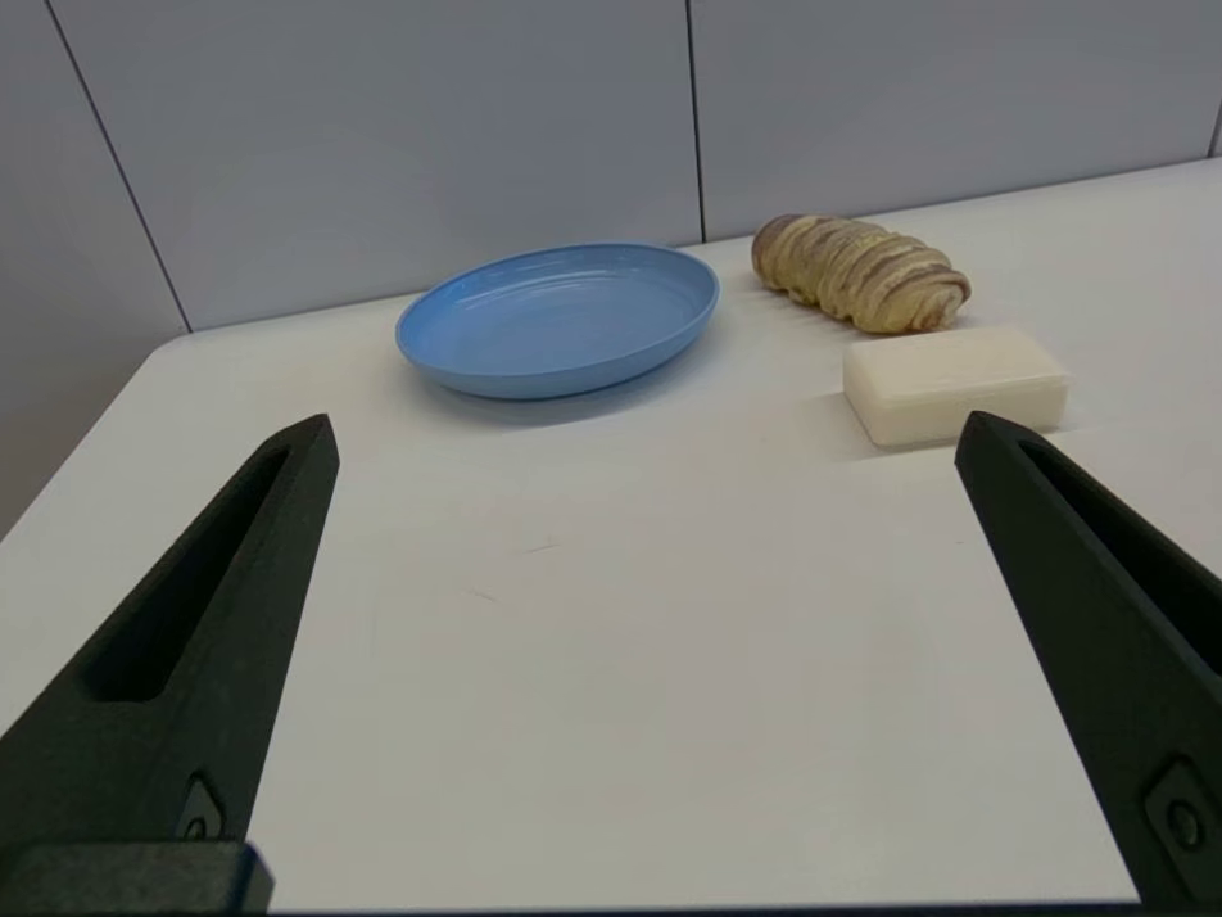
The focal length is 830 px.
- the loaf @ (849, 267) - width: 5.9cm
- closest between the loaf @ (849, 267) and the blue plate: the loaf
